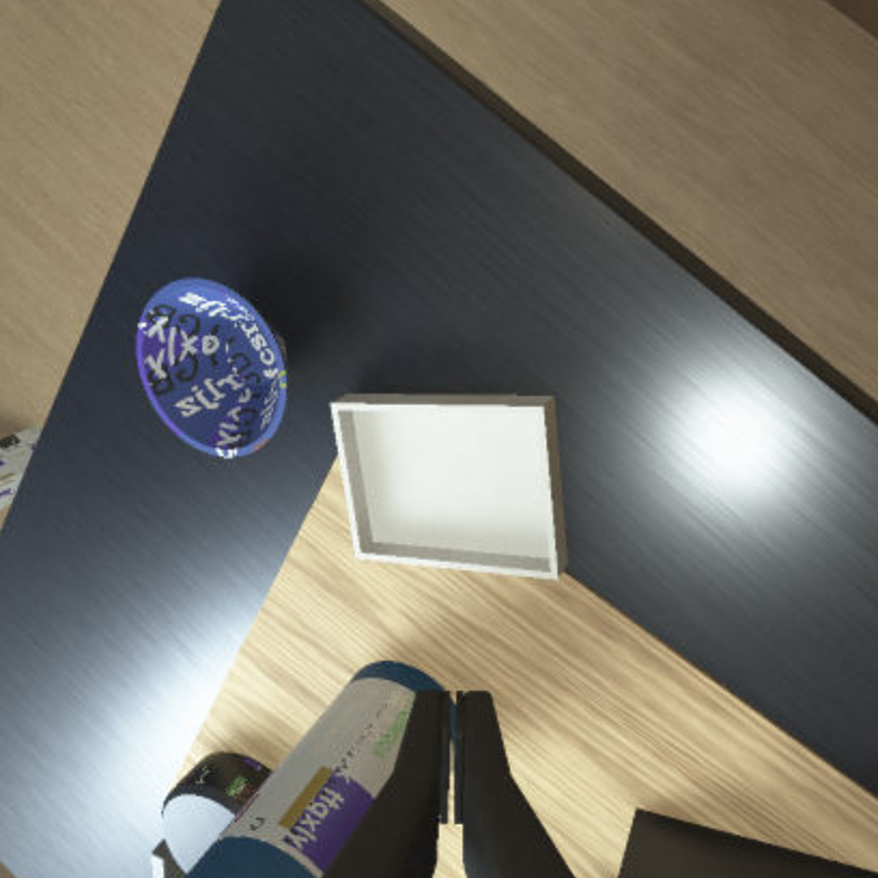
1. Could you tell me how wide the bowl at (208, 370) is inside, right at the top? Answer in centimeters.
7.5 centimetres
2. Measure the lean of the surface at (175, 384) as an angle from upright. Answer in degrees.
34 degrees
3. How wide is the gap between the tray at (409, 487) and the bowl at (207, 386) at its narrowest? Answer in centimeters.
2.0 centimetres
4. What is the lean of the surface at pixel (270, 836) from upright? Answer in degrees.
0 degrees
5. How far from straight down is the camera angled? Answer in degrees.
32 degrees
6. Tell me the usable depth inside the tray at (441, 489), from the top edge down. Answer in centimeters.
1.2 centimetres
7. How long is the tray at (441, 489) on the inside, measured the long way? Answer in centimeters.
9.4 centimetres
